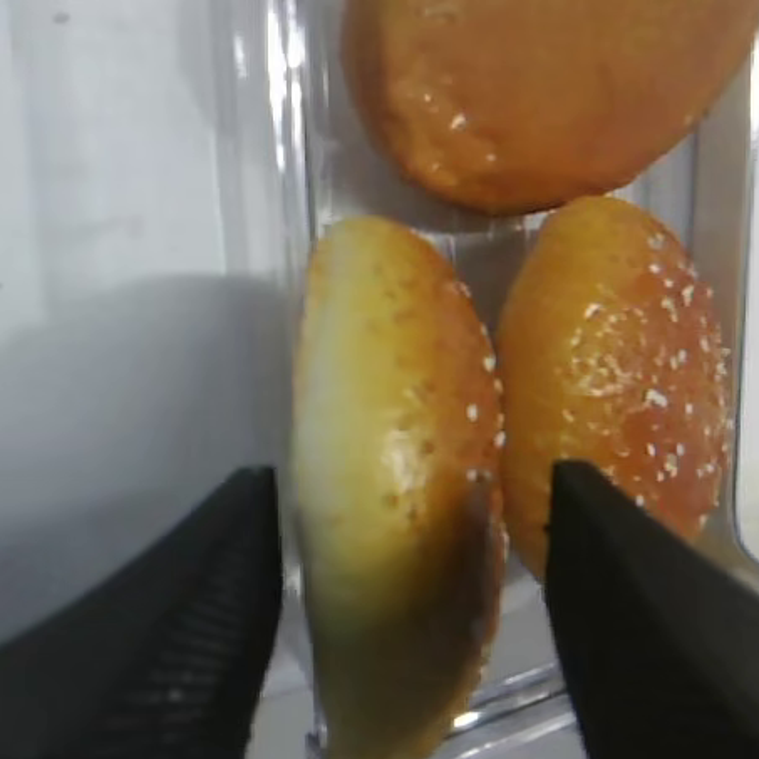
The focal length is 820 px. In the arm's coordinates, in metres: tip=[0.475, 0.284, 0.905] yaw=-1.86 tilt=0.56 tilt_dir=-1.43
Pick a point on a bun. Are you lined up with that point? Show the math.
Bun: at (511, 108)
Spot straight below the gripper: (414, 552)
Offset right in the picture: about 0.047 m
Offset up in the picture: about 0.071 m
Picture right, in the arm's axes = (cos(yaw), sin(yaw)) = (cos(-1.86), sin(-1.86)) = (-0.285, -0.958)
Picture up, in the arm's axes = (-sin(yaw), cos(yaw)) = (0.958, -0.285)
Move = offset right * picture right + offset up * picture up = 0.047 * (-0.285, -0.958) + 0.071 * (0.958, -0.285) = (0.055, -0.065) m
Goal = tip + move = (0.475, 0.284) + (0.055, -0.065) = (0.530, 0.219) m
Distance to move = sqrt(0.055^2 + (-0.065)^2) = 0.085 m
Lined up (within 0.02 m)? 0.085 >= 0.02, so no
